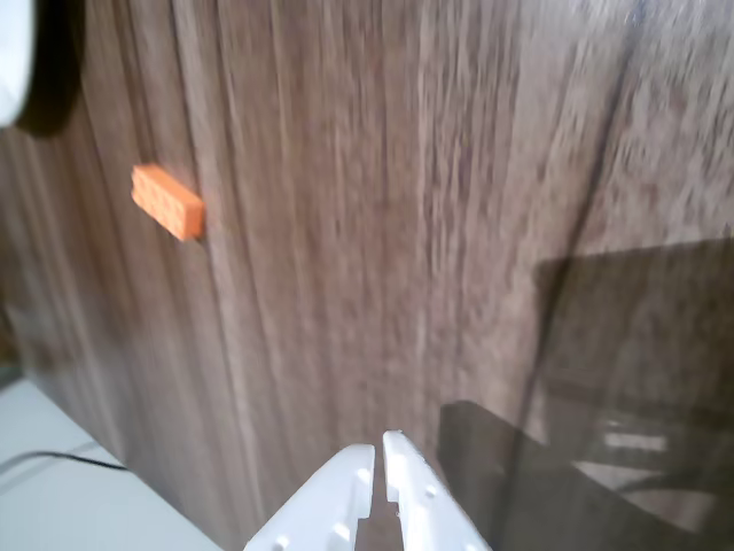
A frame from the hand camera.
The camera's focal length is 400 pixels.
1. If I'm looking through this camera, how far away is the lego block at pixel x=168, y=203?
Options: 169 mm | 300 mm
169 mm
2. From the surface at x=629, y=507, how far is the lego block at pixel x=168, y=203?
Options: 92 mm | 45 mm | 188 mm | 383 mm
188 mm
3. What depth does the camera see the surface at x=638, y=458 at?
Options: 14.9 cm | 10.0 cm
10.0 cm
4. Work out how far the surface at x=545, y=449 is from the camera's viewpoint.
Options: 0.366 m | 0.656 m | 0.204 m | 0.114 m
0.114 m
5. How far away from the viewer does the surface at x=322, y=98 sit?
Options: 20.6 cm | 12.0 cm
12.0 cm
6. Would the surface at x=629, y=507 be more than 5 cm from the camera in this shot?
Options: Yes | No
Yes
